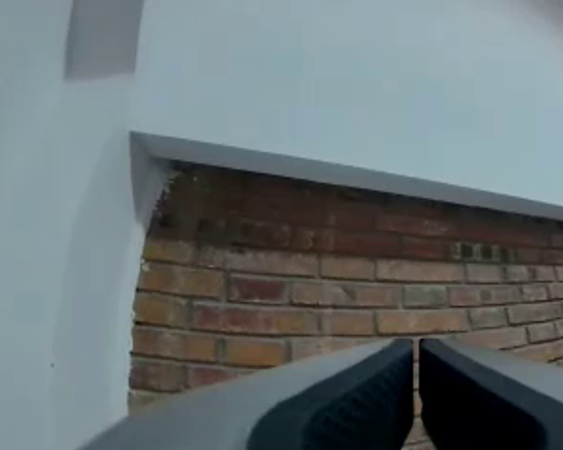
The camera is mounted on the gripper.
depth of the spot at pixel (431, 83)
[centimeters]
60.8

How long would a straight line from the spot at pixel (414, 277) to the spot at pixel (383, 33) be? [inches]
25.5

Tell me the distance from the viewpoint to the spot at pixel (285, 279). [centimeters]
61.2

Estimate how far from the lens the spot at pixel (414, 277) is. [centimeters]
61.5

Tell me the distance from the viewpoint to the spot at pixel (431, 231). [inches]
25.6

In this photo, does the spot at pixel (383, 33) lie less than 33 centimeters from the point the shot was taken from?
nope

